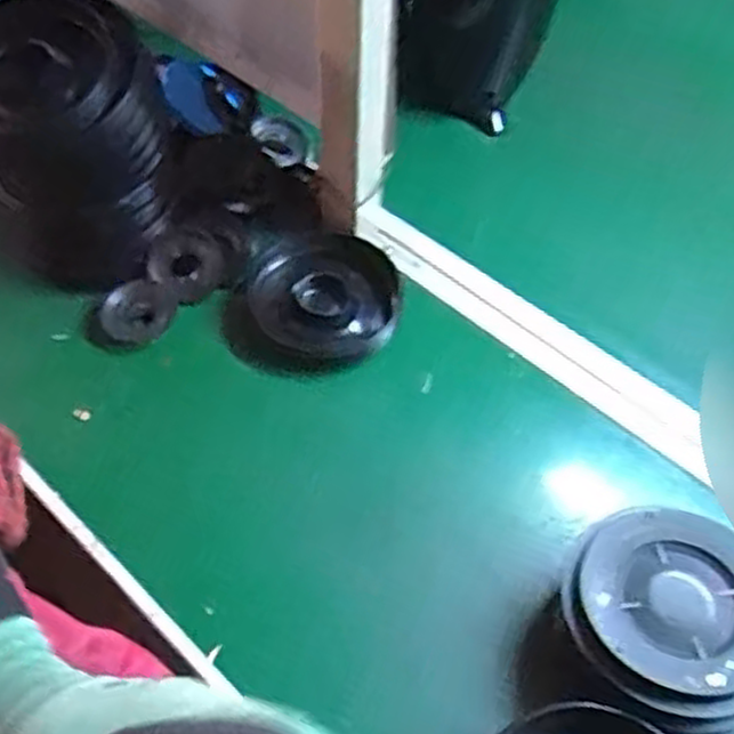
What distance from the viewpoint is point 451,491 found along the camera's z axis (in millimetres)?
610

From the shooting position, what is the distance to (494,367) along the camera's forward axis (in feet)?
2.171

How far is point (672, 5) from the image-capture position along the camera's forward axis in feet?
3.199

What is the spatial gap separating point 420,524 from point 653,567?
0.497 feet

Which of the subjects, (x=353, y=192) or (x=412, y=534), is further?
(x=353, y=192)

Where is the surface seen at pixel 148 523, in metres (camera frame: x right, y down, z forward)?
(-0.153, 0.109, 0.582)

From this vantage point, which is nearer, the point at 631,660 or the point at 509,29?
the point at 631,660

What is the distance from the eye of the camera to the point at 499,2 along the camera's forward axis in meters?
0.773

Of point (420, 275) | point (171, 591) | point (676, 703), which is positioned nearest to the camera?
point (676, 703)

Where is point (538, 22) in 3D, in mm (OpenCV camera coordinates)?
(146, -300, 767)

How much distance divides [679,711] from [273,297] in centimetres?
39.6

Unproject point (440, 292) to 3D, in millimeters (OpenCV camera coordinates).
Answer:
(58, -61, 714)

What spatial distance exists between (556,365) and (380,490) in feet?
0.558

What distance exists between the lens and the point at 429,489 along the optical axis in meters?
0.610

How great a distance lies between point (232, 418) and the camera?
62.8cm

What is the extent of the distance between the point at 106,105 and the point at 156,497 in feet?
0.916

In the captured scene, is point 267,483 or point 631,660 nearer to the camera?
point 631,660

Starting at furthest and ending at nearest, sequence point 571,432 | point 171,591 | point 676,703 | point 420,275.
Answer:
point 420,275 → point 571,432 → point 171,591 → point 676,703

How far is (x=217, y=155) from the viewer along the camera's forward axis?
29.38 inches

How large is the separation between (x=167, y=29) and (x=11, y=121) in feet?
0.827

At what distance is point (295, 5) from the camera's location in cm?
61.6

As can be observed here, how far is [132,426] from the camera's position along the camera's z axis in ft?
2.046
